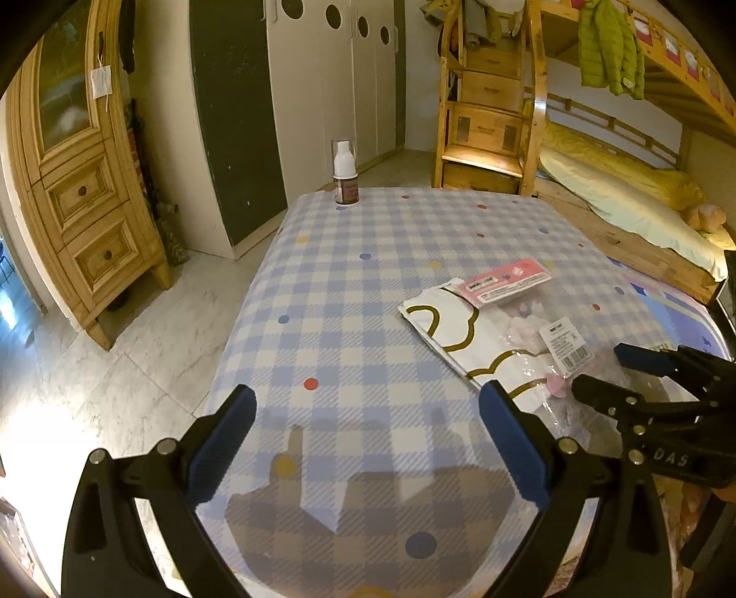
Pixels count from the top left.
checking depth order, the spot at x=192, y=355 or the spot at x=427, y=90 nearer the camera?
the spot at x=192, y=355
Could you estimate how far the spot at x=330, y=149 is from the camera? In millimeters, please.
1402 mm
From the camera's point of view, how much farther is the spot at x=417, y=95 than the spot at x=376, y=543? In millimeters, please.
1944 mm
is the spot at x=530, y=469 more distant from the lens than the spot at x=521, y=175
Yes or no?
no
